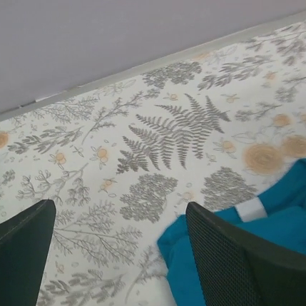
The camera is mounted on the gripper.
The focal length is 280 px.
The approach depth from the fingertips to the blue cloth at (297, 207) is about 6.2 centimetres.
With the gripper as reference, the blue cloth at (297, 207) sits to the right.
